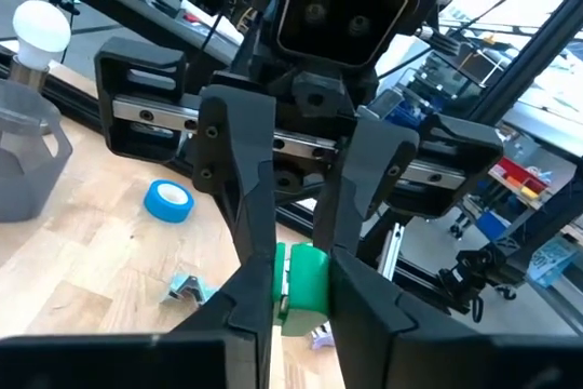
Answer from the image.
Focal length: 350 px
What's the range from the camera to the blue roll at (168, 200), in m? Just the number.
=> 0.451
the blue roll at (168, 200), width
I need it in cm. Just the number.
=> 5.8
